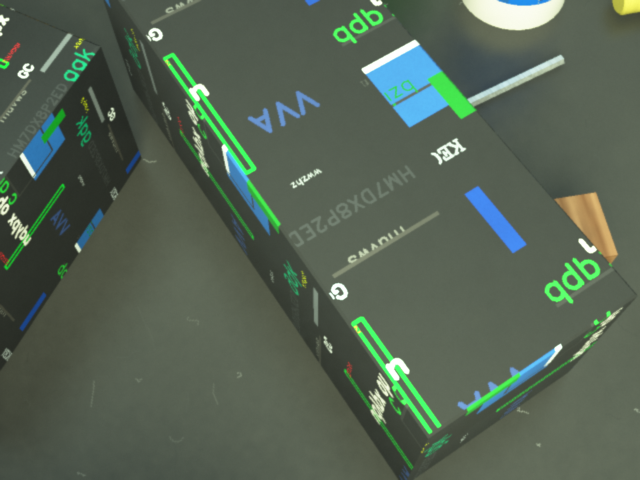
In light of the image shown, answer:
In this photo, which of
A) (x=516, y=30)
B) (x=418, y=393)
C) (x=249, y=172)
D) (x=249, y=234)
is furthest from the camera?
(x=516, y=30)

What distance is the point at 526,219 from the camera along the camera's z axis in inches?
9.61

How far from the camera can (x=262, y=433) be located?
0.293 m

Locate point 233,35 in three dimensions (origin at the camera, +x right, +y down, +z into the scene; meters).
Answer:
(-0.027, -0.064, 0.271)

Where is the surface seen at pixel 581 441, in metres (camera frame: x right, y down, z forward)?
(0.088, 0.068, 0.292)

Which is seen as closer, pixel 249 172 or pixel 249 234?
pixel 249 172

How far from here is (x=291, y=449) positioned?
0.953 feet

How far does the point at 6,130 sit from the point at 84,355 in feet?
0.283

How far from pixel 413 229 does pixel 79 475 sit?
14.0 centimetres

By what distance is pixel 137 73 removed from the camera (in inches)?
12.62

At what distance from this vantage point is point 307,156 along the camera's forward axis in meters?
0.253

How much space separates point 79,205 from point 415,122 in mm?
124

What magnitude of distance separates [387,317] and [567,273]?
5.1cm

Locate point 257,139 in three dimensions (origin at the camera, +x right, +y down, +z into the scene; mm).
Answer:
(-18, -30, 255)

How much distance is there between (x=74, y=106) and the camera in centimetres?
27.4

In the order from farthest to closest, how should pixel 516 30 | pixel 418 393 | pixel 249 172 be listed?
pixel 516 30, pixel 249 172, pixel 418 393

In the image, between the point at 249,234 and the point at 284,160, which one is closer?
the point at 284,160

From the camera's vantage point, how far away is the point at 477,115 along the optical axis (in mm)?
259

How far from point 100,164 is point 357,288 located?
0.394ft

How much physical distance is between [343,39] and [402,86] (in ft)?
0.082

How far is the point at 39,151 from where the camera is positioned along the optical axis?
0.266 m

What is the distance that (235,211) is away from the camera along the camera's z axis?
29.1cm
